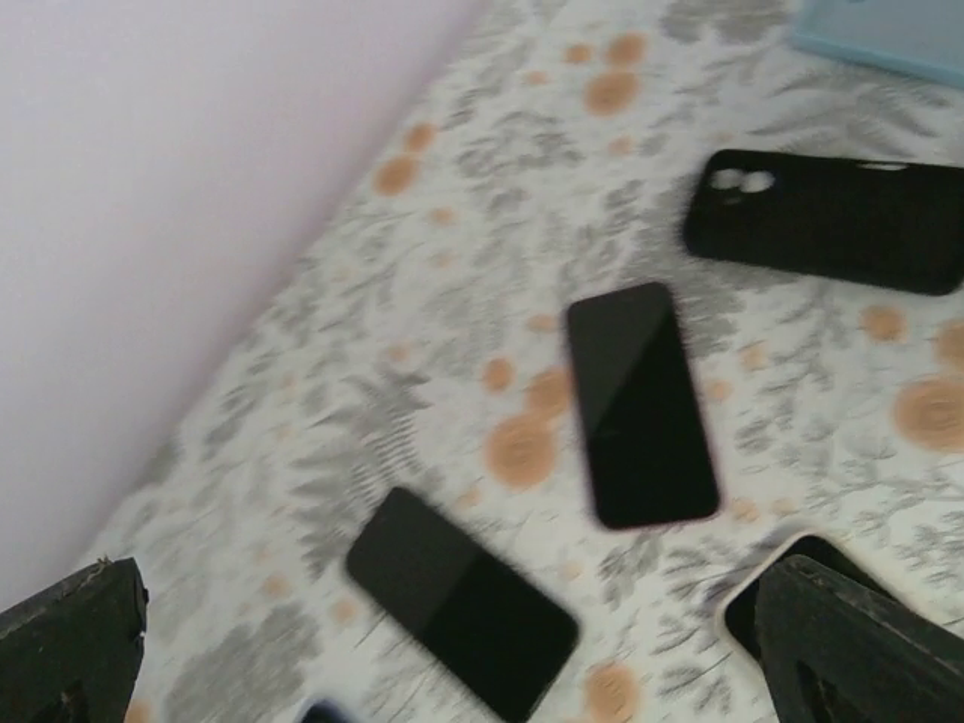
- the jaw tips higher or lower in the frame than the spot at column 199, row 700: higher
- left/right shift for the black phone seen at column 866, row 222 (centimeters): right: 24
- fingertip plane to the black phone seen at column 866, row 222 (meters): 0.30
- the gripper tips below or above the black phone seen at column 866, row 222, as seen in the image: below
